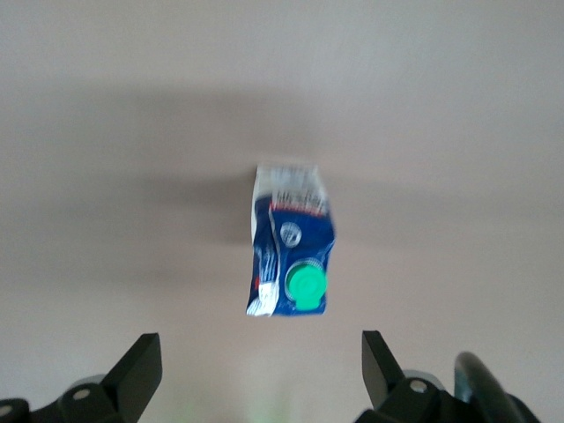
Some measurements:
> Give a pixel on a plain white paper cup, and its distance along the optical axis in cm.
no plain white paper cup in view
